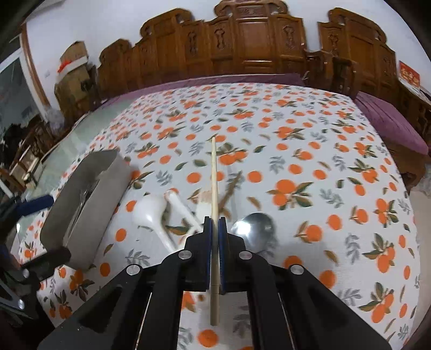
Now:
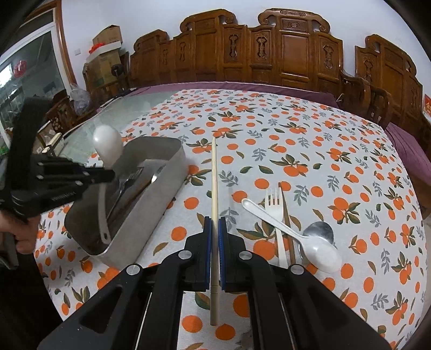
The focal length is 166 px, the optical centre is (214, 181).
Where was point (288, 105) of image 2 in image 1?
[239, 91]
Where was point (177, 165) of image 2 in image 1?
[117, 175]
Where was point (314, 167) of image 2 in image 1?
[255, 150]
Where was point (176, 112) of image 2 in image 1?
[131, 120]
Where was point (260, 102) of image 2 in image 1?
[210, 95]
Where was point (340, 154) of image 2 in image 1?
[291, 131]
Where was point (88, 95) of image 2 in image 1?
[62, 114]
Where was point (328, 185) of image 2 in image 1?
[270, 167]
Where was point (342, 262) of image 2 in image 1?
[286, 255]
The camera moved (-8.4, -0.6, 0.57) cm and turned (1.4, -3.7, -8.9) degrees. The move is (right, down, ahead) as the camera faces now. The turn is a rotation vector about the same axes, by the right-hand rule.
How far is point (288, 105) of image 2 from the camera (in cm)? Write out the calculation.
Same point in image 1: (239, 91)
Lens distortion: too large to triangulate
Depth ~ 43.6 cm
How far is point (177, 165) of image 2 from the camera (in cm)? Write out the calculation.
Same point in image 1: (117, 175)
Lens distortion: too large to triangulate
Depth ~ 23.2 cm
